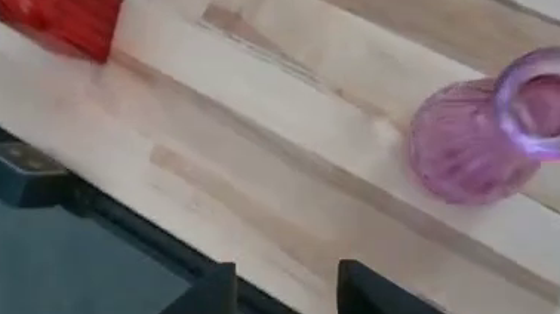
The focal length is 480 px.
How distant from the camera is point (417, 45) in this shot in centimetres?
30.8

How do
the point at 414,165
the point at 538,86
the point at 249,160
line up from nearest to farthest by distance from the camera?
the point at 538,86 < the point at 414,165 < the point at 249,160

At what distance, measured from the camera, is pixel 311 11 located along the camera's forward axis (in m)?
0.321

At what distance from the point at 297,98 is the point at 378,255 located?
11.3cm

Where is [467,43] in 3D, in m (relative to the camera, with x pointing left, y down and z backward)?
(-0.111, -0.067, -0.303)

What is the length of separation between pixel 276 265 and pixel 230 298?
0.235 m

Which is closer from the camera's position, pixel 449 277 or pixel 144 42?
pixel 449 277

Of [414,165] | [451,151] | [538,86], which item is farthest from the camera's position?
[414,165]

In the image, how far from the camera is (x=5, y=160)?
0.295 m

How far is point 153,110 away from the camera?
13.23 inches

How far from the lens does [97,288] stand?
1.223m

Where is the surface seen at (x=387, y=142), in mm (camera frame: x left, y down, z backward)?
(-66, -8, -307)

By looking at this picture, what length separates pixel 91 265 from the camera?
4.047 ft

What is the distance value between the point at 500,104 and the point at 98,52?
26.9 cm

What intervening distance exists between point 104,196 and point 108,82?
83mm

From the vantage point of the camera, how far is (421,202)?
0.987ft

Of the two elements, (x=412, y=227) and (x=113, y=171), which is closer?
(x=412, y=227)

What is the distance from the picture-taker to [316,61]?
1.044ft

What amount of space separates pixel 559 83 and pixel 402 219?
15.7 centimetres

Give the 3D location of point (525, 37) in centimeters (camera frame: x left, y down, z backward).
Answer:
(-14.2, -6.9, -29.8)

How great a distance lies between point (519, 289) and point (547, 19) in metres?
0.157

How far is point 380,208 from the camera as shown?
305mm

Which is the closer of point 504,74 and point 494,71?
point 504,74
